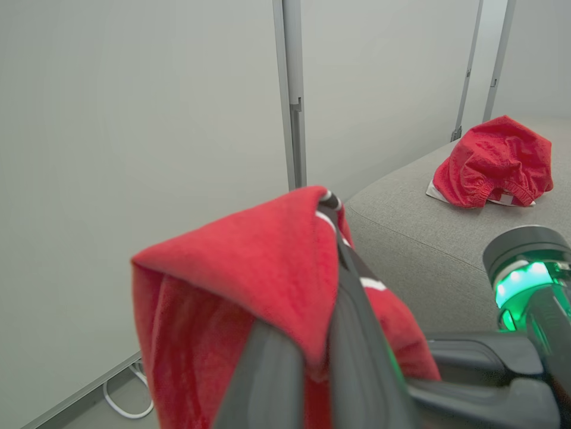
The point at (416, 142) is more remote from the camera than the point at (8, 266) by 72 cm.
The point at (461, 51) is more remote from the camera than the point at (569, 111) by 17 cm.
The point at (313, 122) is more remote from the camera than the point at (479, 362) by 66 cm.
The camera depth at the point at (97, 128) is 47 cm.
The Euclidean distance from the point at (8, 266) to the point at (416, 142) measures 126 cm.
The point at (479, 362) and the point at (569, 111) sit about 146 cm from each other.
